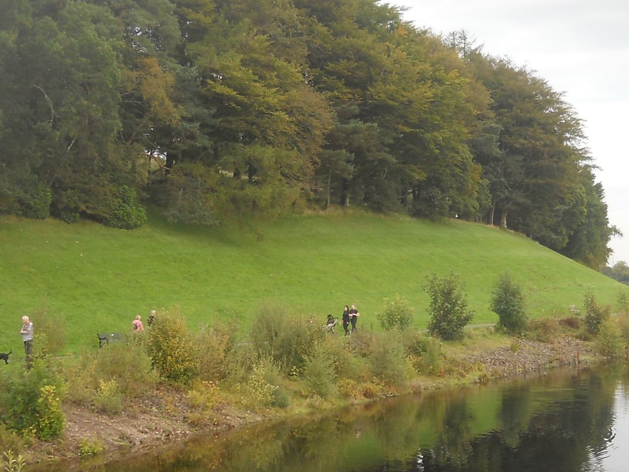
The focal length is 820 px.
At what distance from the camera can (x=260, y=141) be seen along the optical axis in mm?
61082

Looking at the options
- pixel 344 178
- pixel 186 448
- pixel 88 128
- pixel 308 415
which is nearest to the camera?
pixel 186 448

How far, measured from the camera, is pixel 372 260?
62720mm

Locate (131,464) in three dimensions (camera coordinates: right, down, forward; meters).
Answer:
(-5.34, 6.72, 24.69)

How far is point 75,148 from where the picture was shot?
2049 inches

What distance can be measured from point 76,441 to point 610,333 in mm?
35514

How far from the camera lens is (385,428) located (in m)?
29.6

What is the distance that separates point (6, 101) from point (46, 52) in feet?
11.6

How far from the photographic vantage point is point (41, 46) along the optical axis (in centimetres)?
4712

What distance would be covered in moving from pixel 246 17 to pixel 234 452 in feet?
142

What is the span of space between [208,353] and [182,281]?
1713 centimetres

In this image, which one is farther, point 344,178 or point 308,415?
point 344,178

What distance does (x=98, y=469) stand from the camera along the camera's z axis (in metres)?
23.9

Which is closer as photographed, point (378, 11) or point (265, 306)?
point (265, 306)

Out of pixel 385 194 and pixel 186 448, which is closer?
pixel 186 448

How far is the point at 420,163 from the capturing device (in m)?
77.4

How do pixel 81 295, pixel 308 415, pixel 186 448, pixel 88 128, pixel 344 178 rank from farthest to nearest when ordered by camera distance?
1. pixel 344 178
2. pixel 88 128
3. pixel 81 295
4. pixel 308 415
5. pixel 186 448

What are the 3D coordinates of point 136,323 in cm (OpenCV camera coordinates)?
(-732, 363, 3489)

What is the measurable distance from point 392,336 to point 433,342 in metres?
3.70

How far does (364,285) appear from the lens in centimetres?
5702

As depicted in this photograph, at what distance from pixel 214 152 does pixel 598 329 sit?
1174 inches

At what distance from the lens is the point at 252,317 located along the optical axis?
40016 mm

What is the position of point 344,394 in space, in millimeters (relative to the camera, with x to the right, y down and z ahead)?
(1282, 6798, 35185)
